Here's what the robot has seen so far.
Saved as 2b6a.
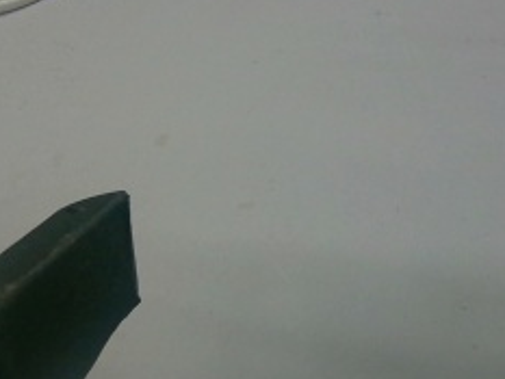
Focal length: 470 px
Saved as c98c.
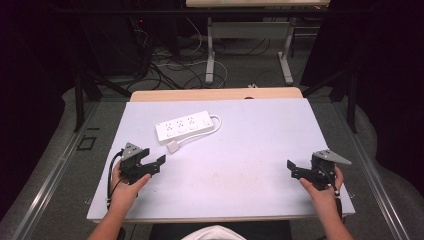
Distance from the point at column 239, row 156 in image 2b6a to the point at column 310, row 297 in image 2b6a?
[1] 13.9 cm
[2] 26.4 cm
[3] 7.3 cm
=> [3]
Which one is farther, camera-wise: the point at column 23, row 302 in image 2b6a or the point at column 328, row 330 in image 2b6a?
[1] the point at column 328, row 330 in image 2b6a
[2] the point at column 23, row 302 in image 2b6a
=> [1]
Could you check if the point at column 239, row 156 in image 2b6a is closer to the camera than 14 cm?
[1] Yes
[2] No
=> [2]
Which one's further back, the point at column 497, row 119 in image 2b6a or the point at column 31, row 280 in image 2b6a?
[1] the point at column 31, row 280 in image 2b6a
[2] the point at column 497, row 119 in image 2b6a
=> [2]
